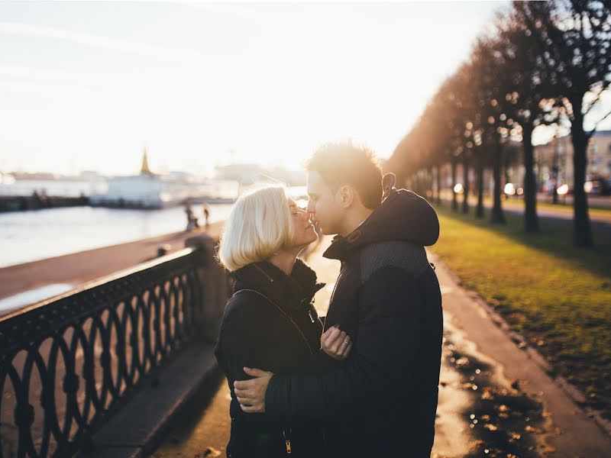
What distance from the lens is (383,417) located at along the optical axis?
2015 mm

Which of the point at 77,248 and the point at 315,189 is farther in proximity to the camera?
the point at 77,248

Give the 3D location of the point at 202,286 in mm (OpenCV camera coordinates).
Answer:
(-1595, 887, 7262)

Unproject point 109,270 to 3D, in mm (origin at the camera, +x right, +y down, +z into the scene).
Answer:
(-6624, 1406, 15864)

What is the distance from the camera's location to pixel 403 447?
6.68ft

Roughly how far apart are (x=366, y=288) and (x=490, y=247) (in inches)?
704

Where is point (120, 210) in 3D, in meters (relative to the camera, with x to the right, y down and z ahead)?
(-31.13, -3.15, 78.90)

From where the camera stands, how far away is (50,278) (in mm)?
15049

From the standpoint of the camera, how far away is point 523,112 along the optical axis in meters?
24.9

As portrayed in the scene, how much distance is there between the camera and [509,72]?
855 inches

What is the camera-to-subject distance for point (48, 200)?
76738mm

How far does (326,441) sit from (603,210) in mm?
39389

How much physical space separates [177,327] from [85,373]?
256cm

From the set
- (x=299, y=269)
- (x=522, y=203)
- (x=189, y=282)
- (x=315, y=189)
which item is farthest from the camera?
(x=522, y=203)

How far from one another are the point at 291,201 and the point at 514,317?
24.5 feet

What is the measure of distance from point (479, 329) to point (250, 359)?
22.7 feet

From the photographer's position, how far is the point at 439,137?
47110 mm

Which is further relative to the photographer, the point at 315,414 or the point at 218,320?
the point at 218,320

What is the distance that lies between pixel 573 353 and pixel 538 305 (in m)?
2.89

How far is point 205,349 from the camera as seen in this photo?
6805 millimetres

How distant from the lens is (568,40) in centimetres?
1589

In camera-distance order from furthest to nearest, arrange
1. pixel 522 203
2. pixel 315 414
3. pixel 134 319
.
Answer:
pixel 522 203
pixel 134 319
pixel 315 414

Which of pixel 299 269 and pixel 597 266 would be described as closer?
pixel 299 269
